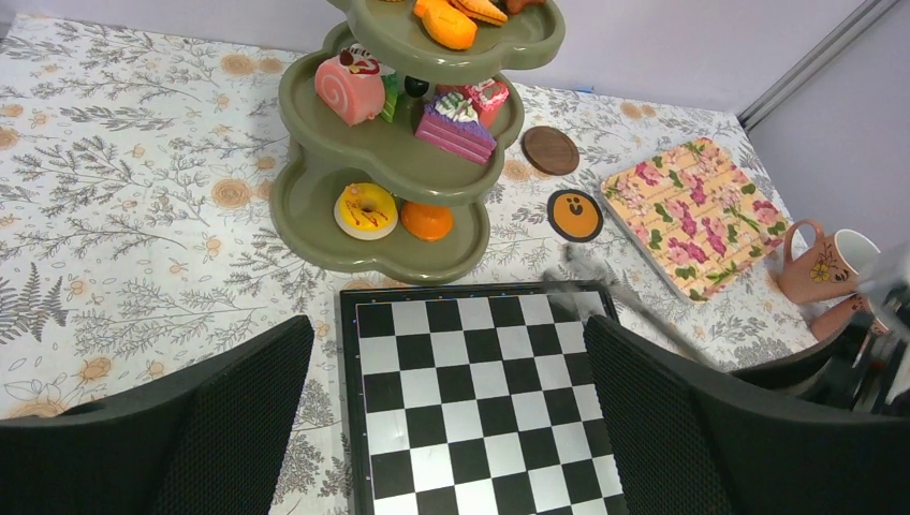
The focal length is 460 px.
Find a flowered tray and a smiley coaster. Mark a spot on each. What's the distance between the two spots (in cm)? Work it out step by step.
Flowered tray: pixel (696, 215), depth: about 69.5 cm
Smiley coaster: pixel (573, 211), depth: about 62.8 cm
Offset across the image: about 20.5 cm
Depth offset = 69.5 - 62.8 = 6.7 cm
Straight-line distance = sqrt(offset across the image^2 + depth offset^2) = sqrt(20.5^2 + 6.7^2) = 21.6 cm
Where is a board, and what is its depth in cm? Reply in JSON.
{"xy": [479, 428], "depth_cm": 43.4}
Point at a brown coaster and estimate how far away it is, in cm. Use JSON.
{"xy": [551, 150], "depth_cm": 66.9}
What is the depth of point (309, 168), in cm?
53.3
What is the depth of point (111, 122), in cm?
49.8
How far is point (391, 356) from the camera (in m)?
0.442
